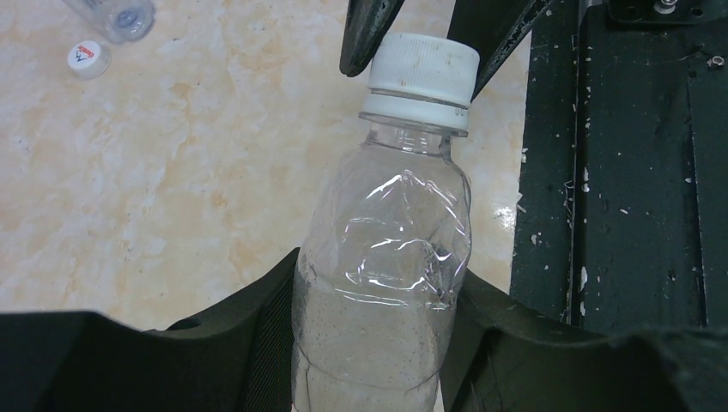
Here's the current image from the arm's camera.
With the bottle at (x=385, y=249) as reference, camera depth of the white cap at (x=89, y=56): farther.
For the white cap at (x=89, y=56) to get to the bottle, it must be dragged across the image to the right.
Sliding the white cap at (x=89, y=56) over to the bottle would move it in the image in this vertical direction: down.
